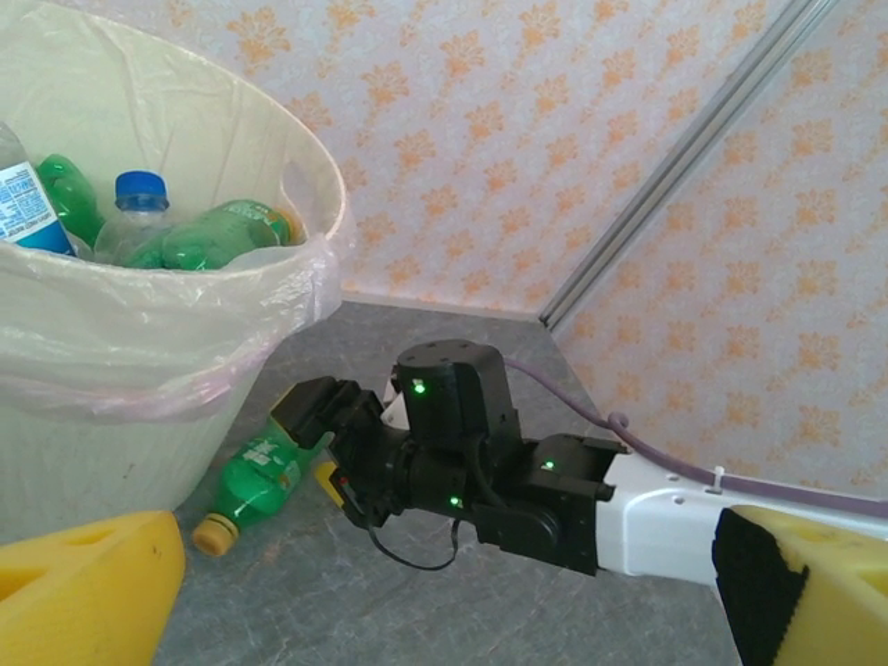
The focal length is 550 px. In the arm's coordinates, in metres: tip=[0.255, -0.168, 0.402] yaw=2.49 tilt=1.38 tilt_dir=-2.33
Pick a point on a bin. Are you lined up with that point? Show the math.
Bin: pixel (131, 368)
Where the gripper would land if lowered vertically: below the picture
Error right in the picture: about -0.087 m
Error up in the picture: about 0.136 m
Picture right, in the arm's axes = (cos(yaw), sin(yaw)) = (cos(2.49), sin(2.49)) = (-0.795, 0.606)
Picture up, in the arm's axes = (-sin(yaw), cos(yaw)) = (-0.606, -0.795)
Move = error right * picture right + error up * picture up = -0.087 * (-0.795, 0.606) + 0.136 * (-0.606, -0.795) = (-0.013, -0.161) m
Goal = tip + move = (0.255, -0.168) + (-0.013, -0.161) = (0.242, -0.329) m
Length of the move = sqrt((-0.013)^2 + (-0.161)^2) = 0.162 m
Lined up (within 0.02 m)? 0.162 >= 0.02, so no
